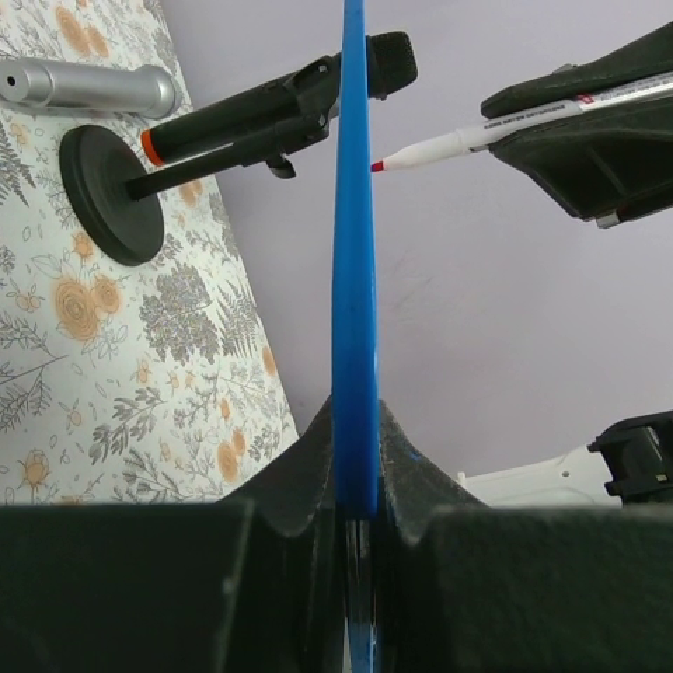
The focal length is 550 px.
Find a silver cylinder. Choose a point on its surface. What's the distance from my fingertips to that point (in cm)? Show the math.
Where the fingertips would meet: at (359, 408), depth ≈ 14.9 cm
Silver cylinder: at (34, 83), depth ≈ 35.6 cm
Forward = object depth - fingertip depth = 35.6 - 14.9 = 20.7 cm
Right of the fingertips ≈ -21.5 cm
Down from the fingertips ≈ -18.7 cm
Straight-line distance = √(forward² + right² + down²) = √(20.7² + (-21.5)² + (-18.7)²) = 35.2 cm
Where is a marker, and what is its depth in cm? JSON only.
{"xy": [474, 139], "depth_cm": 19.9}
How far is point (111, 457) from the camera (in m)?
0.37
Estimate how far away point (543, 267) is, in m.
0.75
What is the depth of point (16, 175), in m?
0.35
